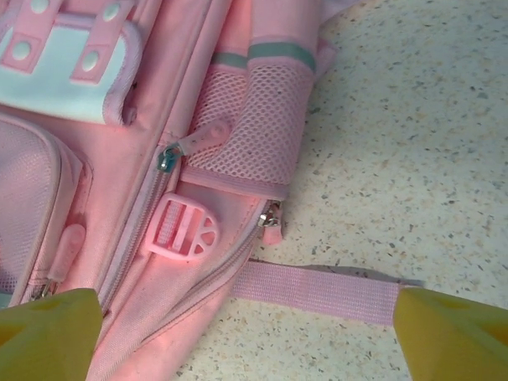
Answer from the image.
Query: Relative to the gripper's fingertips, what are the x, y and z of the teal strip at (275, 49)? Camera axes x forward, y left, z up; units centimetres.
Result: (9.3, -1.8, 11.1)
